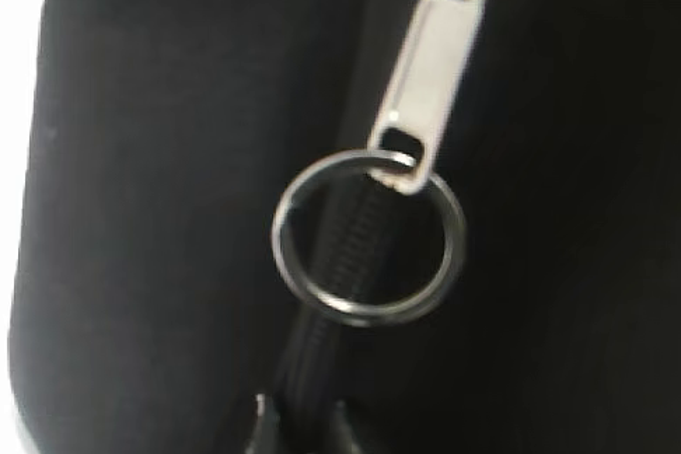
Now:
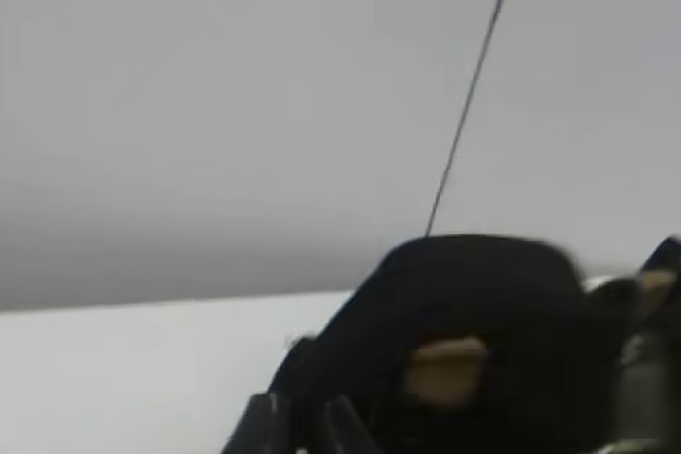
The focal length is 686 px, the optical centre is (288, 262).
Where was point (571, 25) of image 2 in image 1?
out of view
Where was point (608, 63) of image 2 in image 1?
out of view
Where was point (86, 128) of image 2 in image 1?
out of view
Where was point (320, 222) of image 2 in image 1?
out of view
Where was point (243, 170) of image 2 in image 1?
out of view
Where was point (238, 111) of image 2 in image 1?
out of view
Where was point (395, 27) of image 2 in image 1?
out of view
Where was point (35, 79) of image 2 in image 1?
out of view
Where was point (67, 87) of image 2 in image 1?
out of view
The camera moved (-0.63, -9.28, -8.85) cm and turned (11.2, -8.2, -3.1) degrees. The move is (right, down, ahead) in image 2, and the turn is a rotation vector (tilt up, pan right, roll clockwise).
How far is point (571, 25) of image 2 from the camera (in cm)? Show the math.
Same point in image 1: out of view, so can't triangulate
Estimated depth ≈ 55.3 cm
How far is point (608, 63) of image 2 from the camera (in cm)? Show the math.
Same point in image 1: out of view, so can't triangulate
Estimated depth ≈ 58.2 cm
